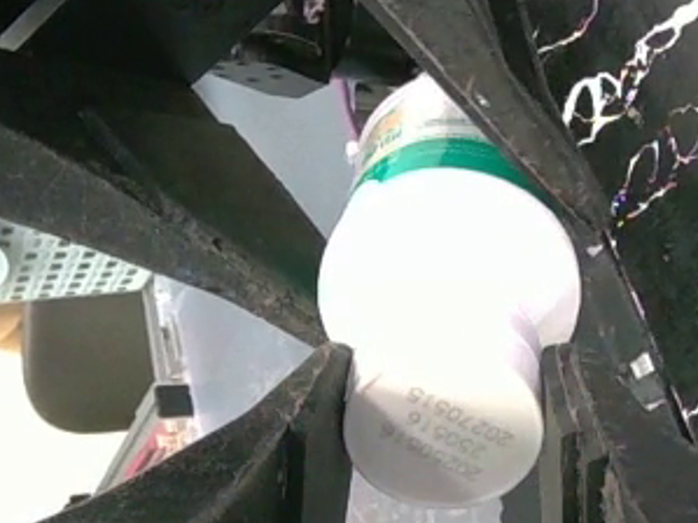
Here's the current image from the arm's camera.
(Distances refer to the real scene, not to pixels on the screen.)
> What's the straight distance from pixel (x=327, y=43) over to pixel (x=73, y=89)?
about 272 mm
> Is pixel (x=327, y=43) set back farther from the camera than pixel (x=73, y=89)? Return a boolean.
true
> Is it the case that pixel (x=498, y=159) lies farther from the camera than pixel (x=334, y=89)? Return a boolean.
false
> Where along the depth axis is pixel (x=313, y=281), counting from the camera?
about 175 mm
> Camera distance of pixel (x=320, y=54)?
about 414 mm
